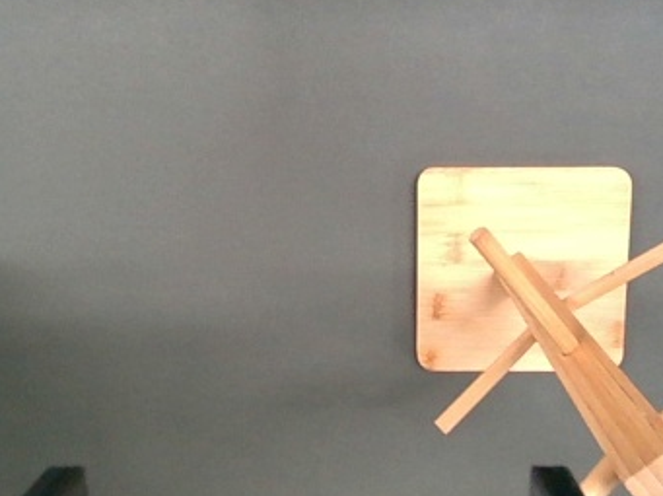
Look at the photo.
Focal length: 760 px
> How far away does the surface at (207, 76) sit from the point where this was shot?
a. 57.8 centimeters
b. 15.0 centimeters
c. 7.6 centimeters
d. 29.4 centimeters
a
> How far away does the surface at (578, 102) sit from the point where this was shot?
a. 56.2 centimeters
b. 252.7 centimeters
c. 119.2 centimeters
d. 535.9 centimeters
a
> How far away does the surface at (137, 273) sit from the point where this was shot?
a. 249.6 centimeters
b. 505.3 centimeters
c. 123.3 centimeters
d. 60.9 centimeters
d
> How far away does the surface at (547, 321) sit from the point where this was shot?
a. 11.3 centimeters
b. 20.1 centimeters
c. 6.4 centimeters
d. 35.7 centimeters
d
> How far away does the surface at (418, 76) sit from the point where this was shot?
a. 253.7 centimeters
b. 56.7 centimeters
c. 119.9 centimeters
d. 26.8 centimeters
b
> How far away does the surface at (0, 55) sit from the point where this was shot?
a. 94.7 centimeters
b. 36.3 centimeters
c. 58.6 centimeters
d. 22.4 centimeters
c
